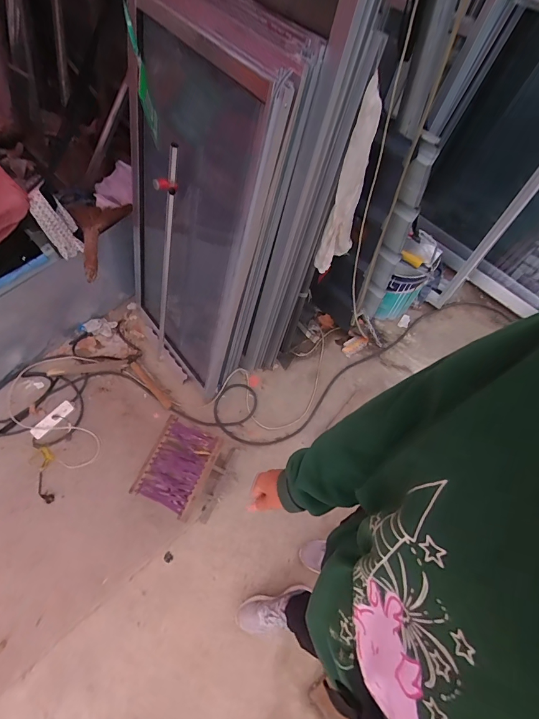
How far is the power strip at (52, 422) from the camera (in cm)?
154.0
